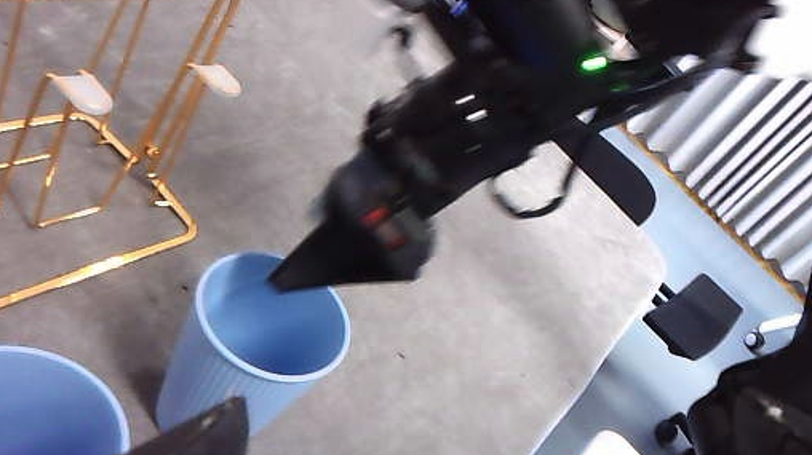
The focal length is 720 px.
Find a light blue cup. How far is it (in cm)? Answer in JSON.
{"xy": [254, 342], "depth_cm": 43.0}
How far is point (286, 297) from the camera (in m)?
0.418
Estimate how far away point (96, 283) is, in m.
0.454
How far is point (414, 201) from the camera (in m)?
0.367
